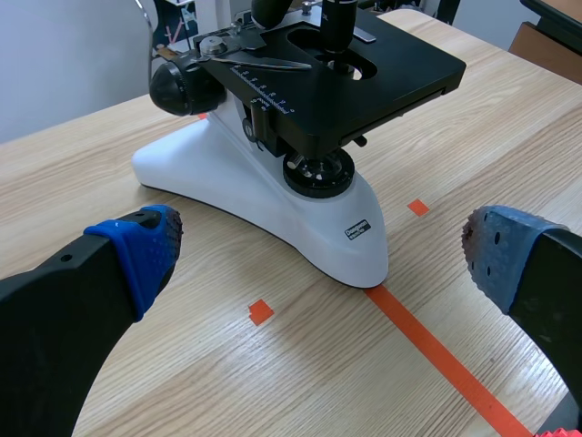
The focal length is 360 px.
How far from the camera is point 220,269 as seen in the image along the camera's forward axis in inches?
13.89

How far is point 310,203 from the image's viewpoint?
320 mm

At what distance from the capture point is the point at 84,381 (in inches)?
3.02

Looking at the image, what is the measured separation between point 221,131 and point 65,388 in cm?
32.9

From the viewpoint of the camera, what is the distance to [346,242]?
31.4 cm

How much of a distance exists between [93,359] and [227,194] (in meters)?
0.291

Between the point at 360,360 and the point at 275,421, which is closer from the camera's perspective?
the point at 275,421

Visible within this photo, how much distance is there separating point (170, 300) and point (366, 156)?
294 millimetres

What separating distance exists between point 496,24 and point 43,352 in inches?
94.92

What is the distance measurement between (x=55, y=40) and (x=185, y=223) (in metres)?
1.103

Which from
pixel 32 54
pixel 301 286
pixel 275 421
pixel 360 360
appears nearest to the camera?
pixel 275 421

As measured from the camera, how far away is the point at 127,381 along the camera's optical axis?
0.939ft

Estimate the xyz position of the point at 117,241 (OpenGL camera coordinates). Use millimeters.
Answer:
(-43, -4, -86)

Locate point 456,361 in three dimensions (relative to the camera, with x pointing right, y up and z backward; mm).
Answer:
(138, -116, -302)

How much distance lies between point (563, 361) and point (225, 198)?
320 millimetres

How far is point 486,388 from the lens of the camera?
289mm

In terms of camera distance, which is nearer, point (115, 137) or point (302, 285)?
point (302, 285)

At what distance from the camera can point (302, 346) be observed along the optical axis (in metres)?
0.308

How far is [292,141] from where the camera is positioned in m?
0.218

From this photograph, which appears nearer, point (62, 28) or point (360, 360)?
point (360, 360)

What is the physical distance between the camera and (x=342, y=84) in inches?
9.02

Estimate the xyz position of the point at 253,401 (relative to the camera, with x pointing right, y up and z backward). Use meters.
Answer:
(-0.032, -0.139, -0.280)

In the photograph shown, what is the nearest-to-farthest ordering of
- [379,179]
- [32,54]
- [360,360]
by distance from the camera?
[360,360]
[379,179]
[32,54]
